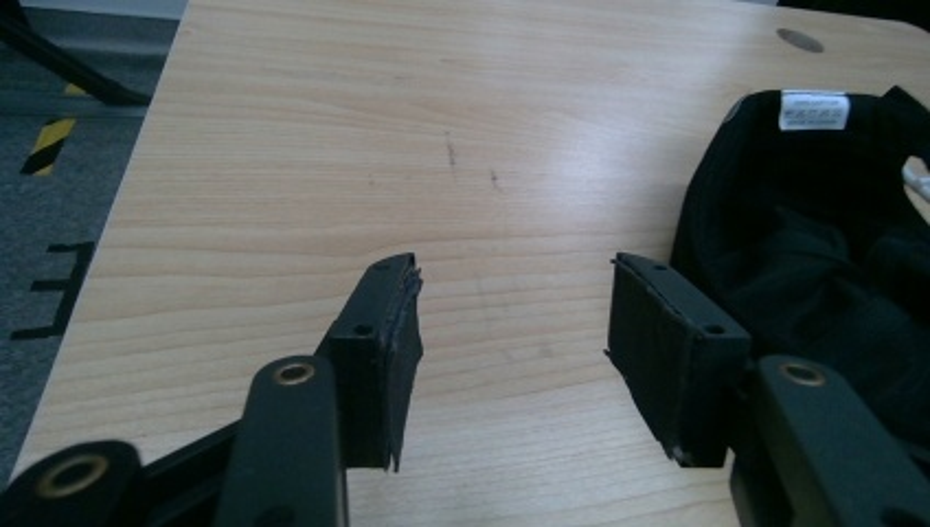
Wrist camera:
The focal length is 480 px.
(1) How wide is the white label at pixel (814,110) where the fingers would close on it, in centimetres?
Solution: about 1.7 cm
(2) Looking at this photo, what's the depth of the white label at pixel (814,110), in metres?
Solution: about 0.230 m
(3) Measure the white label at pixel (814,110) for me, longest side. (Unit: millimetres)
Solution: about 31 mm
